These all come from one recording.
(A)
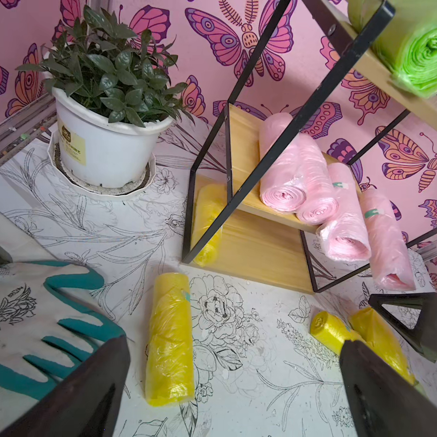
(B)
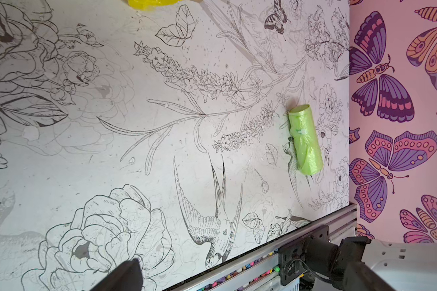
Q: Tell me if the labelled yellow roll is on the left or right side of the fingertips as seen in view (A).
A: Right.
